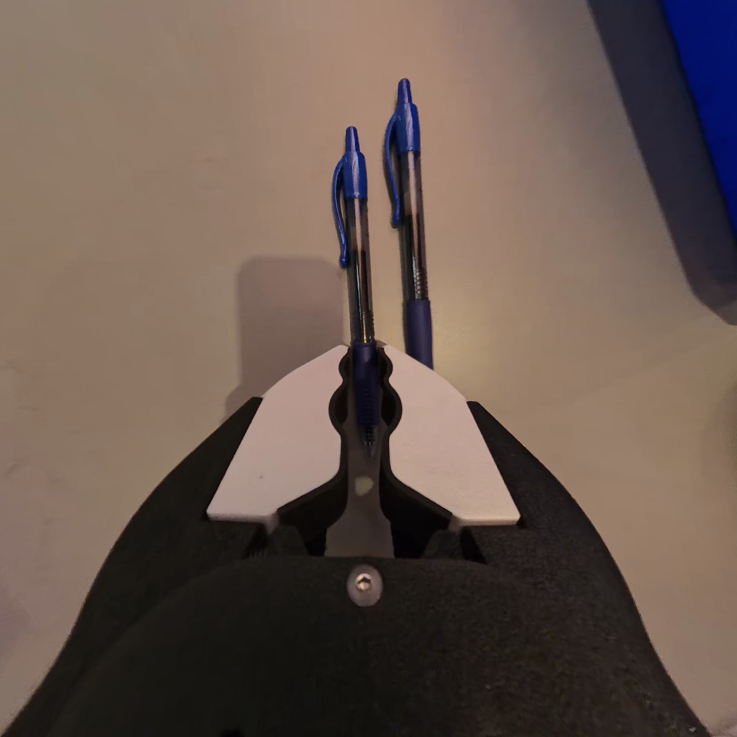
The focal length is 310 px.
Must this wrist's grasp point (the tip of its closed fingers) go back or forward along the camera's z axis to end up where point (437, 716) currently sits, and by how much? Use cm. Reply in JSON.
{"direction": "back", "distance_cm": 10.7}

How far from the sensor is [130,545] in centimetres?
5.7

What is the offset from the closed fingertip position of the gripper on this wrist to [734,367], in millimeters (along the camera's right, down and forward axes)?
(176, 7, 4)

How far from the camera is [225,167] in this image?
0.14 metres

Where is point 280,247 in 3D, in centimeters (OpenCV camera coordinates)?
(-4.0, -5.5, 14.0)

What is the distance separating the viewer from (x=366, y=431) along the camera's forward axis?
0.14 meters

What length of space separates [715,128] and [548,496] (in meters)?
0.17

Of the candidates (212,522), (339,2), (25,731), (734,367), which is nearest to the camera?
(25,731)

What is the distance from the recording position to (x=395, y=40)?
129mm

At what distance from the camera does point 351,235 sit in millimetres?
133

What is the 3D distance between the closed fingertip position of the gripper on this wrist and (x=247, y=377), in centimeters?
5.8

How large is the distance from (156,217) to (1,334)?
0.09m

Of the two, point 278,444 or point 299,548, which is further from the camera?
point 278,444

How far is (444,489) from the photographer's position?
69 millimetres

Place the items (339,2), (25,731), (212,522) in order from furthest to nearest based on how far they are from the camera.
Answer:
1. (339,2)
2. (212,522)
3. (25,731)

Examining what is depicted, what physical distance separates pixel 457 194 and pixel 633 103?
83 millimetres

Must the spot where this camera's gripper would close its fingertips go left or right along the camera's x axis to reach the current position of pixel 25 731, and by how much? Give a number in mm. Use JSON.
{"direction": "left", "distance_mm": 42}

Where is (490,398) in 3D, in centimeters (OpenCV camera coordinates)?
(5.9, 1.5, 15.0)

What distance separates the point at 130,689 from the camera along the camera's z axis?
0.04 meters

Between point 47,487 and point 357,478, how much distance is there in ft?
0.51

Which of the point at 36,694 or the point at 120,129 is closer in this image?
the point at 36,694

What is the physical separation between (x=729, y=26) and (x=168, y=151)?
219 millimetres

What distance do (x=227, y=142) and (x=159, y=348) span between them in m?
0.10

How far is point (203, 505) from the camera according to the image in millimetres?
64

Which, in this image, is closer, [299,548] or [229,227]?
[299,548]

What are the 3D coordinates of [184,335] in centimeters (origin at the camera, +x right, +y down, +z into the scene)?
(-8.6, -1.6, 14.5)

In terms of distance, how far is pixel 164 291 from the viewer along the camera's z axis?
14.2 cm
